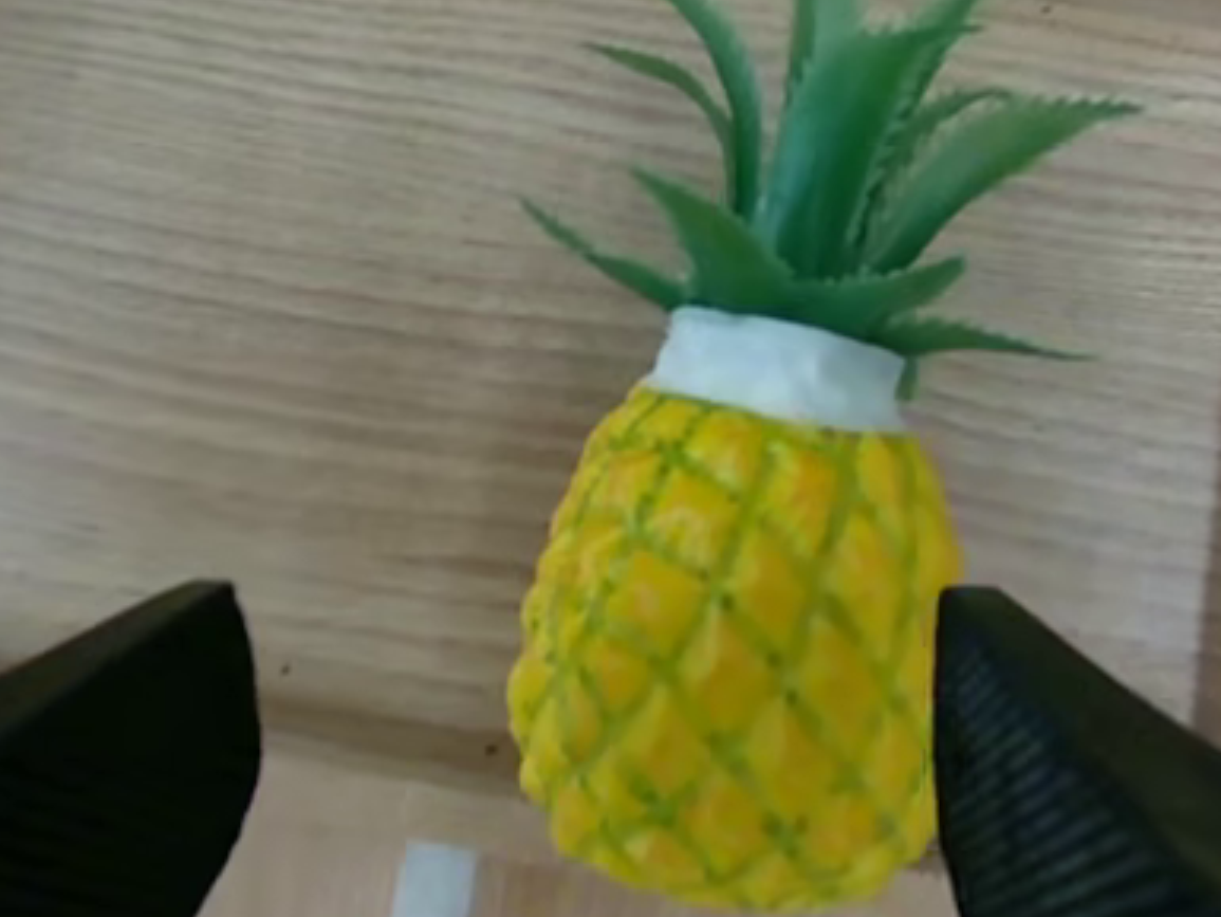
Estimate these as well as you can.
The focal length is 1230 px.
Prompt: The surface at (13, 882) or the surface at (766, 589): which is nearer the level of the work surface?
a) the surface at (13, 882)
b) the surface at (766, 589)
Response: b

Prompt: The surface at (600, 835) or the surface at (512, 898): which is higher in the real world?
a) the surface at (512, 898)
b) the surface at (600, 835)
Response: b

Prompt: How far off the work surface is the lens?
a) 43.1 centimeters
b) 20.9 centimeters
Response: b

